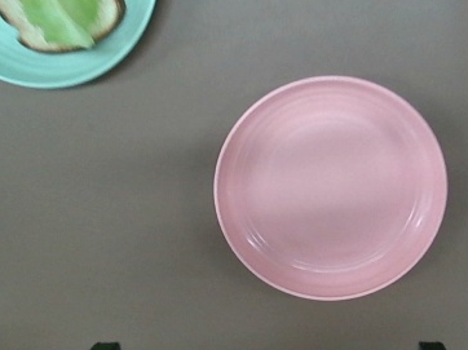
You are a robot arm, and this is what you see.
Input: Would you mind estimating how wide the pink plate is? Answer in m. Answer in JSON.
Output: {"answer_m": 0.199}
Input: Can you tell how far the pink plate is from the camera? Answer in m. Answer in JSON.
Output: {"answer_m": 0.447}
